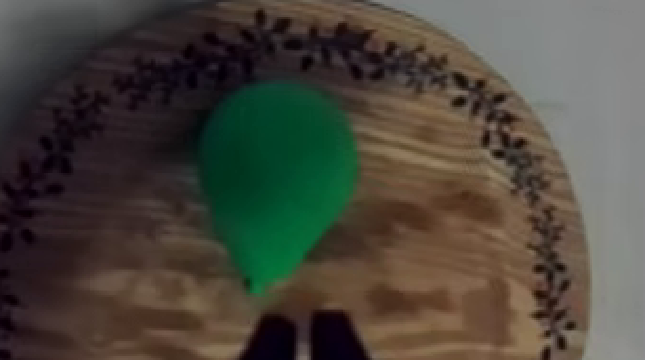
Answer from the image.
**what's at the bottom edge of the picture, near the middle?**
two dark gripper fingers

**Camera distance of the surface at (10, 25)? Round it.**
About 0.28 meters

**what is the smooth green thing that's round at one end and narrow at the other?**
it looks like a small green balloon or a toy pear.

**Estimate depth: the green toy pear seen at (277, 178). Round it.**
About 0.26 meters

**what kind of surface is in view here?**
a round wooden board with a dark leafy border

